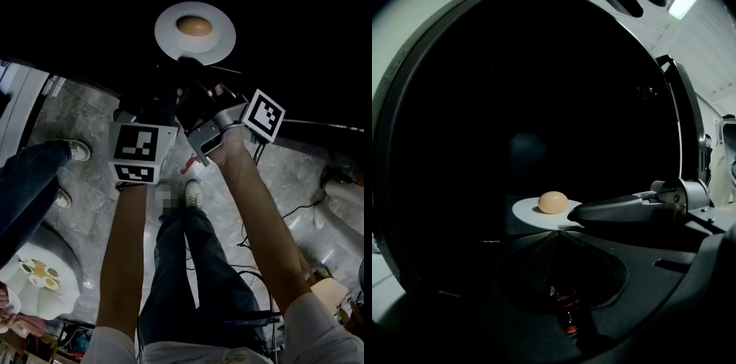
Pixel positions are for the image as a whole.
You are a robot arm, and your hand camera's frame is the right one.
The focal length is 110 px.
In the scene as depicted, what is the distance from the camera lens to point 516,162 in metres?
0.321

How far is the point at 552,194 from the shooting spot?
0.615ft

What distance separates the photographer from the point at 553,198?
18.2 cm

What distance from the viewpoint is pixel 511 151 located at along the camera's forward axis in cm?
31.3

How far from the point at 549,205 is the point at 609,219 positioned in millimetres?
108

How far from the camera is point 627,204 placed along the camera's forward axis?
0.085m

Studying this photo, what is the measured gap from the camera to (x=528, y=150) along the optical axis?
325 mm

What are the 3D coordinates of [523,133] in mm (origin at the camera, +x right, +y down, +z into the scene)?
(-97, -150, 311)

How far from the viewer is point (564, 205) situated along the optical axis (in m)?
0.189

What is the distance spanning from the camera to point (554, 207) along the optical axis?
0.180 meters

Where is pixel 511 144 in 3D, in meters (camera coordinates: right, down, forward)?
(-0.132, -0.116, 0.308)
